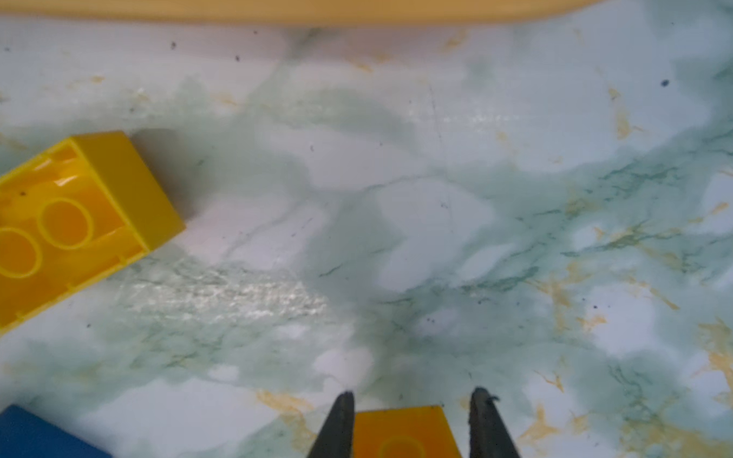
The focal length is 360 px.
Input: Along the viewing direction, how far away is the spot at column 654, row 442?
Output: 14.7 centimetres
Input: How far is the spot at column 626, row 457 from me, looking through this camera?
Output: 15.0 centimetres
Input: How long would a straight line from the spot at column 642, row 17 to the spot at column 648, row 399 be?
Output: 13.6 centimetres
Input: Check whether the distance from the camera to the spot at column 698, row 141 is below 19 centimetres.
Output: Yes
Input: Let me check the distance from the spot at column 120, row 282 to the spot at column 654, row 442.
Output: 21.3 centimetres
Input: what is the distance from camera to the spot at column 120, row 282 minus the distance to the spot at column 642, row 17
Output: 2.9 centimetres
